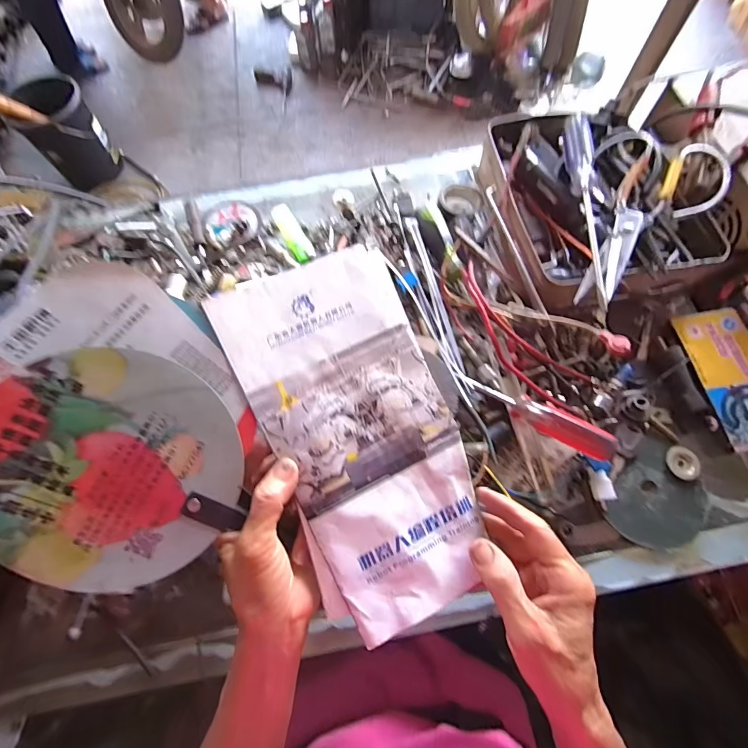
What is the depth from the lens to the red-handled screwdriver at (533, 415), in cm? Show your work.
Edges: (459, 374), (615, 454)
Actual size parallel to the image plane ≈ 16.2 cm
Size in the image = √((615 − 459)² + (454 − 374)²) = 175 px
Focal length ≈ 390 px
Distance = focal length × actual size ÷ size in the image = 390 × 16.2 ÷ 175 = 36.1 cm
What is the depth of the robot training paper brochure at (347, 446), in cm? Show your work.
Edges: (291, 269), (431, 616)
Actual size parallel to the image plane ≈ 27.6 cm
Size in the image = √((431 − 291)² + (616 − 269)²) = 374 px
Distance = focal length × actual size ÷ size in the image = 390 × 27.6 ÷ 374 = 28.8 cm
